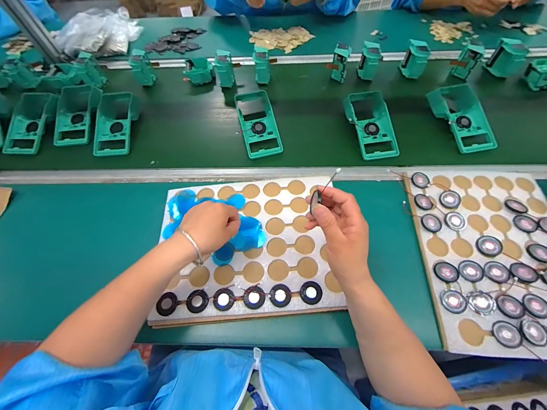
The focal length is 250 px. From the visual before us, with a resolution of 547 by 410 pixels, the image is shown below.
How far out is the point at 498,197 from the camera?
0.48 m

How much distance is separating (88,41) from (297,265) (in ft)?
3.12

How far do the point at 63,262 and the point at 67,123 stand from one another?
1.184 feet

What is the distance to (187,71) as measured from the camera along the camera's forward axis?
0.71 metres

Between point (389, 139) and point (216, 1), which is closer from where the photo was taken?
point (389, 139)

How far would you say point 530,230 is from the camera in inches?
17.22

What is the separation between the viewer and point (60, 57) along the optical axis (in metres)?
0.80

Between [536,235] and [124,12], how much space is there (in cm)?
133.3

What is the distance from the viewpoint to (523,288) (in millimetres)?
389

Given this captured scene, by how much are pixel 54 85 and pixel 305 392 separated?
3.269 ft

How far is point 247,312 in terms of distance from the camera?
1.249ft

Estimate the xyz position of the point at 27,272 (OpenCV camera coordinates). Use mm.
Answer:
(-493, 135, 501)

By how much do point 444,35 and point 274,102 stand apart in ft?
2.12

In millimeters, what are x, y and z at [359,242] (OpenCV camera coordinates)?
(106, 47, 306)

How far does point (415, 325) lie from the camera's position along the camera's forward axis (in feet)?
1.26

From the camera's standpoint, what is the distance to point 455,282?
400mm

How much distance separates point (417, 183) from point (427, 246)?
0.436ft

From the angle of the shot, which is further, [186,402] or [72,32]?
[72,32]

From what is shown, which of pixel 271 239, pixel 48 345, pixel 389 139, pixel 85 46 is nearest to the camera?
pixel 48 345

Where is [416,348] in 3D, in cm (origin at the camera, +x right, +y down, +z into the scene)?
(18.0, 18.2, 31.4)

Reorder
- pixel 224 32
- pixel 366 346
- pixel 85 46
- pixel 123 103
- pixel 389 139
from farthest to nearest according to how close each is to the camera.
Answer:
pixel 224 32, pixel 85 46, pixel 123 103, pixel 389 139, pixel 366 346

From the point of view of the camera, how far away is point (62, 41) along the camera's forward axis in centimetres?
81.1
